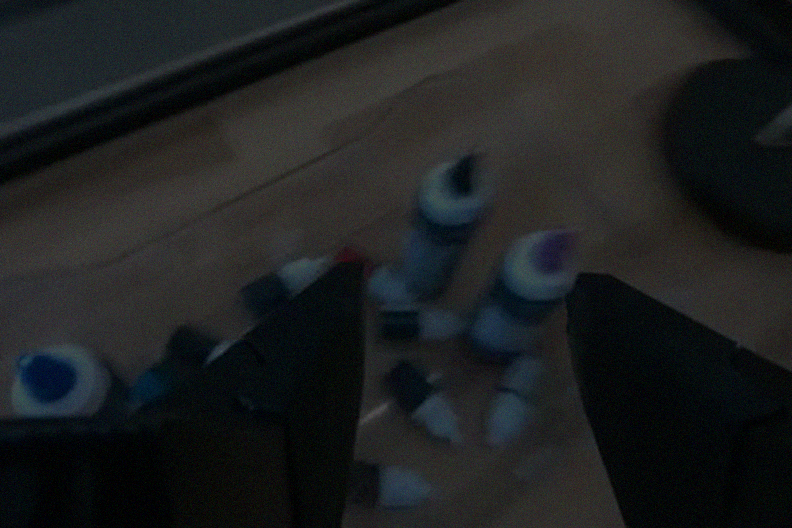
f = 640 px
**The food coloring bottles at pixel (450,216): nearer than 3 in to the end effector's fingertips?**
No

